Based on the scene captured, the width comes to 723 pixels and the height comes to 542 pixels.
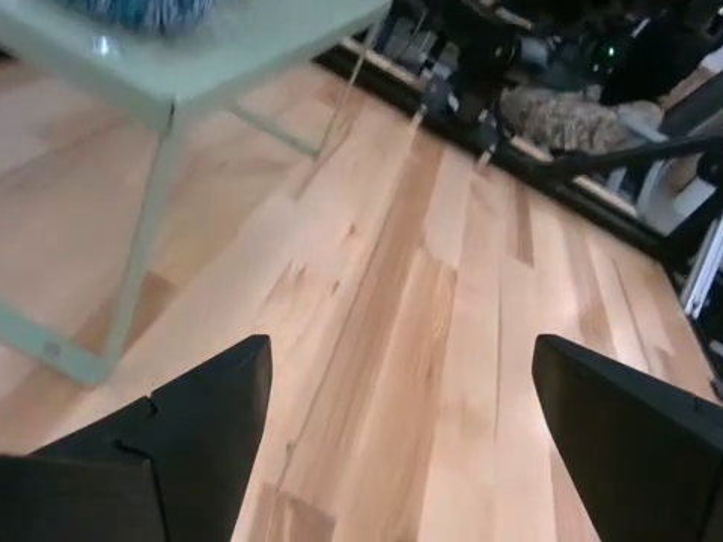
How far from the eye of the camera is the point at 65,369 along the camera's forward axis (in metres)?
0.232

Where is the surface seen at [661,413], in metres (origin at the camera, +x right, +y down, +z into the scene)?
(0.043, 0.020, 0.068)

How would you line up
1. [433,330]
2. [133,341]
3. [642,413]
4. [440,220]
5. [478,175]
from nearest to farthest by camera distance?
[642,413], [133,341], [433,330], [440,220], [478,175]

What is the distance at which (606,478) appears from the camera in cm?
8.1

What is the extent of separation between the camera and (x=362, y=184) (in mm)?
493

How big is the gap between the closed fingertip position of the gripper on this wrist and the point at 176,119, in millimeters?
108

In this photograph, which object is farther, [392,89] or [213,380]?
[392,89]

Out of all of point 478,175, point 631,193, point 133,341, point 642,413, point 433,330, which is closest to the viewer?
point 642,413

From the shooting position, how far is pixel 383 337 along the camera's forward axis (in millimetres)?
348

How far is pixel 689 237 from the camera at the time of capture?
729 millimetres

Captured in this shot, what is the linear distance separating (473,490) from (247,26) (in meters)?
0.280

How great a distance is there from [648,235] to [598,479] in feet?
2.536

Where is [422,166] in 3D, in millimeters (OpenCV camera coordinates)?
(73, -126, 591)

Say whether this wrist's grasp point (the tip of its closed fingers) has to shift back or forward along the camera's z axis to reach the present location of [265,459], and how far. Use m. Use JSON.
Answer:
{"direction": "forward", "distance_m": 0.136}

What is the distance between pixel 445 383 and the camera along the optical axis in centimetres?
34.2

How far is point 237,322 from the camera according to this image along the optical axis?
0.300 meters

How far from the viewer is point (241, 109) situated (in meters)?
0.498

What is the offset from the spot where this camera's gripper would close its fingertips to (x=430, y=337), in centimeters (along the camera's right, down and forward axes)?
(4.2, 3.1, 26.0)

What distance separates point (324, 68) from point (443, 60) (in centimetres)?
16.6

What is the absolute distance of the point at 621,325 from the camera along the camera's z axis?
1.703 ft

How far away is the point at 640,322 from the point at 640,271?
15.3 cm

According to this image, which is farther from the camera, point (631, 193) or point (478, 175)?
point (631, 193)

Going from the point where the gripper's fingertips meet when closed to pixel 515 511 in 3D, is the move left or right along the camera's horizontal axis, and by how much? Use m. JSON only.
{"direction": "right", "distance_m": 0.082}

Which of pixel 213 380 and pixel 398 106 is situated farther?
pixel 398 106

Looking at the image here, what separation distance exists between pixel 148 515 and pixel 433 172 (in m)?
0.564

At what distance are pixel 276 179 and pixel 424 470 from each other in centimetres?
27.2

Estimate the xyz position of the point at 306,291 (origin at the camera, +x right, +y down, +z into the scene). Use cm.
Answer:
(-3.9, 1.5, 34.8)
